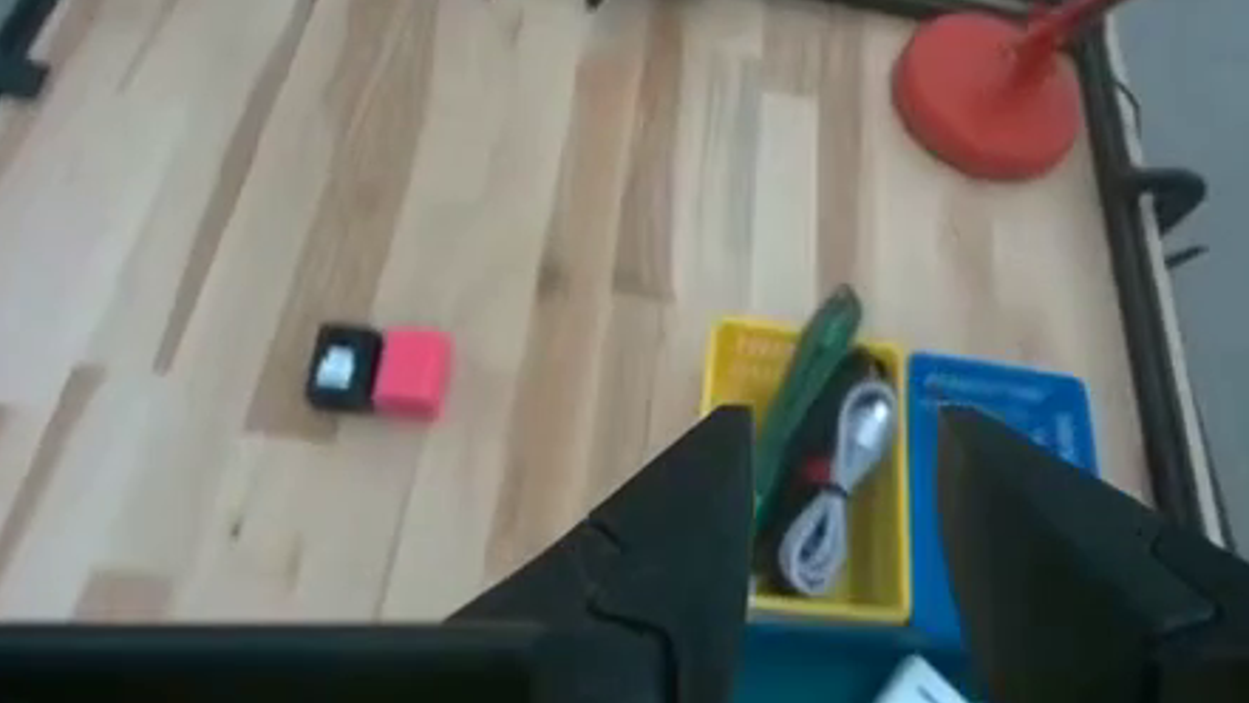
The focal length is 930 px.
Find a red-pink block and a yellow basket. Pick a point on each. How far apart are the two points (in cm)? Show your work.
Red-pink block: pixel (420, 350), depth ≈ 48.4 cm
Yellow basket: pixel (751, 344), depth ≈ 52.4 cm
Offset in the image plane ≈ 17.3 cm
Depth offset = 52.4 − 48.4 = 4.0 cm
Straight-line distance = √(offset in the image plane² + depth offset²) = √(17.3² + 4.0²) = 17.8 cm
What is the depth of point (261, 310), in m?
0.506
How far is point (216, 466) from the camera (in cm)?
46.1
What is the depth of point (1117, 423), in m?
0.612
